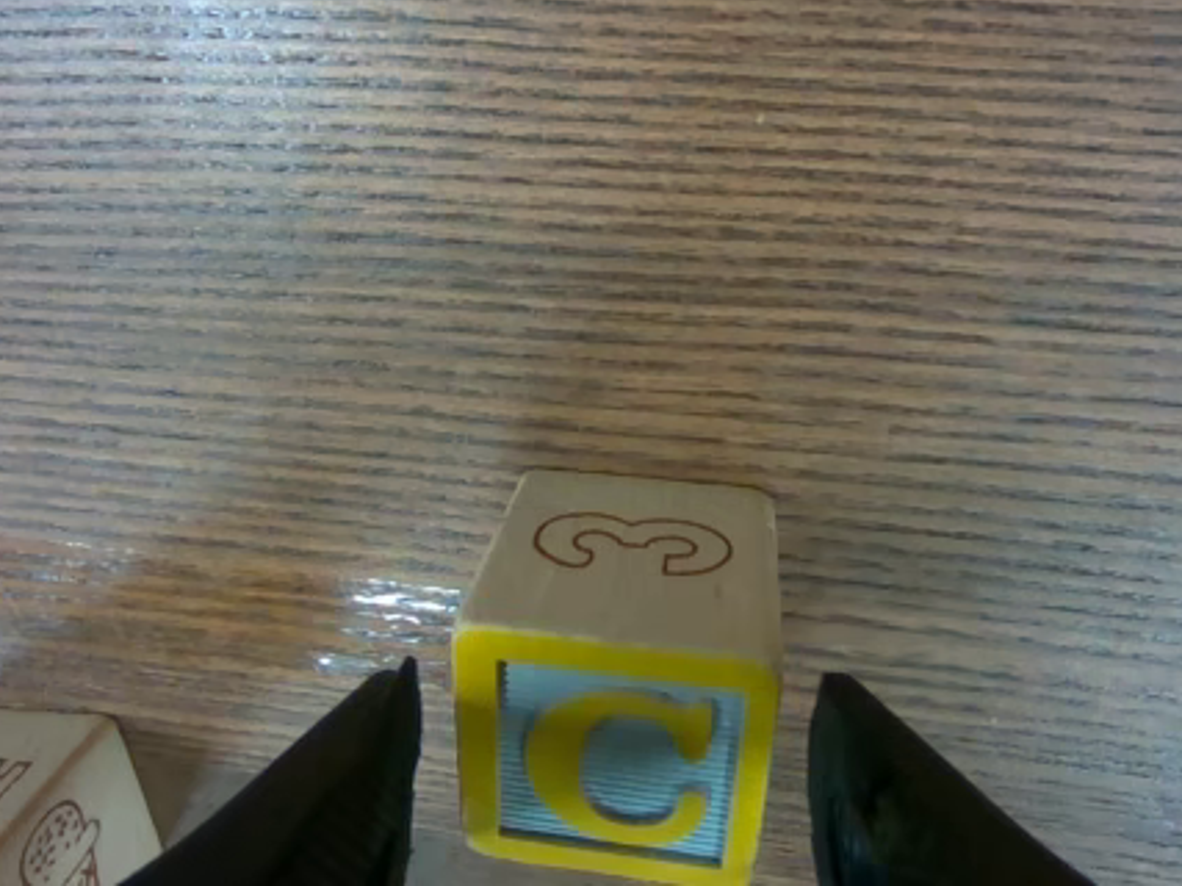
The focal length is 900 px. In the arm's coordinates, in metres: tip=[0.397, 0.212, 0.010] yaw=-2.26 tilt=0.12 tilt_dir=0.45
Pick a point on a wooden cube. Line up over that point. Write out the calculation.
Wooden cube: pixel (618, 624)
Going straight down, the gripper lands at: (612, 714)
Gap right in the picture ≈ 0.002 m
Gap up in the picture ≈ 0.017 m
Picture right, in the arm's axes = (cos(yaw), sin(yaw)) = (cos(-2.26), sin(-2.26)) = (-0.636, -0.772)
Picture up, in the arm's axes = (-sin(yaw), cos(yaw)) = (0.772, -0.636)
Move = gap right * picture right + gap up * picture up = 0.002 * (-0.636, -0.772) + 0.017 * (0.772, -0.636) = (0.012, -0.012) m
New position = tip + move = (0.397, 0.212) + (0.012, -0.012) = (0.409, 0.200) m
Distance to move = sqrt(0.012^2 + (-0.012)^2) = 0.017 m
Lined up to begin with (within 0.02 m)? 0.017 < 0.02, so yes
